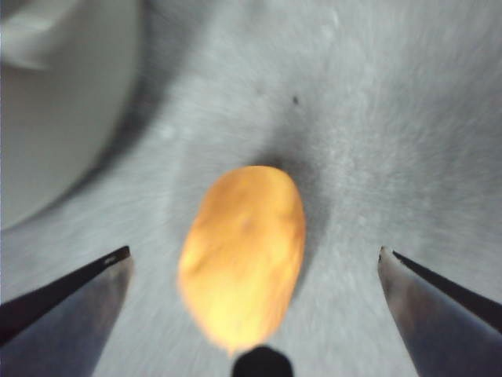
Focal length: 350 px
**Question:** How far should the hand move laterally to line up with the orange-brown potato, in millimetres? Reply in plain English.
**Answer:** Something like 7 millimetres to the left.

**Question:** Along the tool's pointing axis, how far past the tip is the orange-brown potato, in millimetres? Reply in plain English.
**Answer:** Estimated 20 millimetres.

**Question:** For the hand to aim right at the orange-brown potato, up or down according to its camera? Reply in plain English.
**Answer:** Needs to go down.

